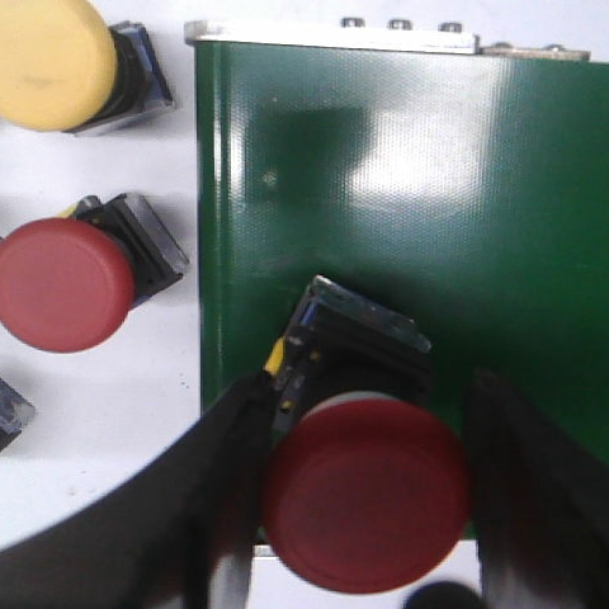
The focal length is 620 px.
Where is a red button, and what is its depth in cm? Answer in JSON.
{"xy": [60, 278], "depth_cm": 17.1}
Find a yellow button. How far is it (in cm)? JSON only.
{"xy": [41, 62], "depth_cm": 16.1}
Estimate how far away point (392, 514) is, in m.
0.113
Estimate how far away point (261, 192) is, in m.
0.176
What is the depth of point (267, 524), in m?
0.113
